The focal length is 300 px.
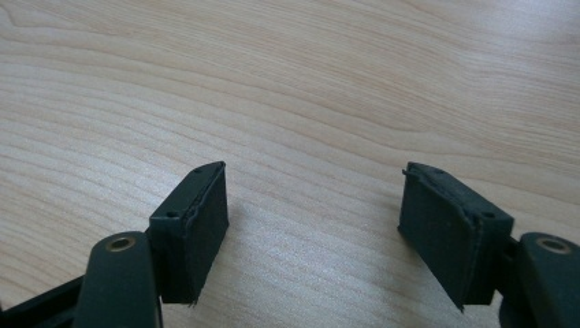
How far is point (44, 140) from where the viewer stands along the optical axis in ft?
0.406

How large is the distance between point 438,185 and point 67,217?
123 mm

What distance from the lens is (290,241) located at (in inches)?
4.07

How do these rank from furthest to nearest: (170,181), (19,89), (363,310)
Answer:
(19,89) > (170,181) > (363,310)

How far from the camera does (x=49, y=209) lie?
10.8cm

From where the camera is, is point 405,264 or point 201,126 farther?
point 201,126

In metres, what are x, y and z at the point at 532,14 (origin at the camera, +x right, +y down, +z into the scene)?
(0.137, -0.084, 0.167)

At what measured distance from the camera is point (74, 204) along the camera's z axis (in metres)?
0.109

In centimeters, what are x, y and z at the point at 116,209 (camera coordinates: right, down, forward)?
(-6.3, 1.7, 10.9)

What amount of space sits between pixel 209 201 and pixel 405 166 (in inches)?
3.11

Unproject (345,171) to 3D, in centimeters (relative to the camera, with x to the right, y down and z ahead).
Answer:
(2.2, 0.3, 11.7)

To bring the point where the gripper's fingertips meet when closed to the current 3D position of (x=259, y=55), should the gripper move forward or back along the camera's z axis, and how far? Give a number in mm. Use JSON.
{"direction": "forward", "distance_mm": 38}

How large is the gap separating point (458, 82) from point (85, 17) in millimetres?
203

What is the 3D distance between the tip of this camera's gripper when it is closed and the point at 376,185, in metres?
0.025

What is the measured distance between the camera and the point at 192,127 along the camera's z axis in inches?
5.03

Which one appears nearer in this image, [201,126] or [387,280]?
[387,280]

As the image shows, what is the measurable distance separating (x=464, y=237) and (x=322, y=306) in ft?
0.162

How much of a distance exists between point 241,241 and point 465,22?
0.547 ft

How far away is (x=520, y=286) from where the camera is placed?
0.189 feet

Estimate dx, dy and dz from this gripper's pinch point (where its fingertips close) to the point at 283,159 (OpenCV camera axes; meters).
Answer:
(-0.011, -0.008, 0.008)

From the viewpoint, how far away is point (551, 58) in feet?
0.489

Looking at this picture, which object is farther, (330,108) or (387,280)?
(330,108)

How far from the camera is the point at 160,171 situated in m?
0.117

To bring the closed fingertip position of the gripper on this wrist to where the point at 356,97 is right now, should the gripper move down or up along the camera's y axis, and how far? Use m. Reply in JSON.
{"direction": "up", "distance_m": 0.037}

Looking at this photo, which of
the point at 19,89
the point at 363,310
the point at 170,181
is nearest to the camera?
the point at 363,310

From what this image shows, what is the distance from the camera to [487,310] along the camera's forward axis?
0.080 meters

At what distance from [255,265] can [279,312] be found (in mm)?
16
